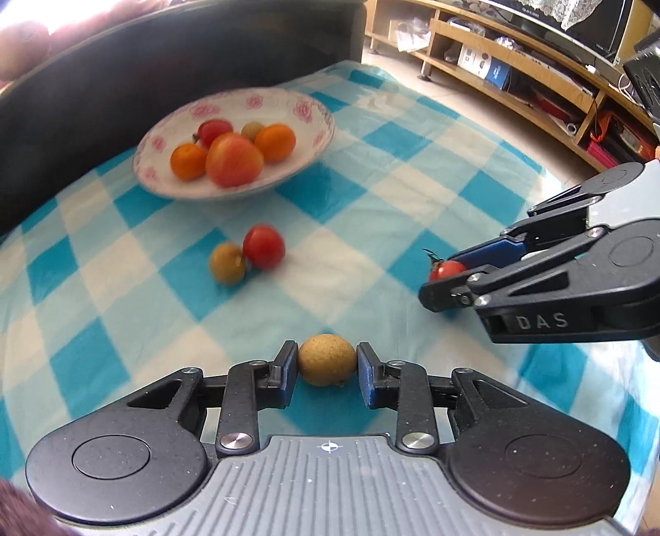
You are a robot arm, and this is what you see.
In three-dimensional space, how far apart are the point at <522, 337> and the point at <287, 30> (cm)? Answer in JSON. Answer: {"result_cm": 41.5}
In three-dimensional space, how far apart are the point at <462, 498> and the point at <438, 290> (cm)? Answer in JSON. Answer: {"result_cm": 12.9}
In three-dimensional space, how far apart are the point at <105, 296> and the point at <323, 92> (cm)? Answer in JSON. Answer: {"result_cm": 34.0}
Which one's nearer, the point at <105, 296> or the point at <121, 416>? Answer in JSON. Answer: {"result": "point at <121, 416>"}
